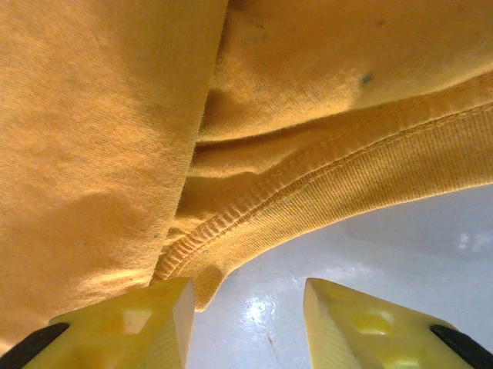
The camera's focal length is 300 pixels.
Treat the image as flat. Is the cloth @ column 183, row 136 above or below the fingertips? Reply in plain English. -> The cloth @ column 183, row 136 appears above the fingertips in the image.
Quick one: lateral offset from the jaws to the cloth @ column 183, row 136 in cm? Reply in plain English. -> The sideways correction needed to align the end effector with the cloth is 1.9 cm left.
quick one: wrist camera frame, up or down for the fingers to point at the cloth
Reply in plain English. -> As shown by the wrist cam, the gripper reaches the cloth in aim by moving up.
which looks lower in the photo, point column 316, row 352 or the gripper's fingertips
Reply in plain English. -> In the photo, point column 316, row 352 appears lower than the gripper's fingertips.
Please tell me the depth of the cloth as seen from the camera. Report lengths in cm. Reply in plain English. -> The distance from the camera to the cloth is 8.8 cm.
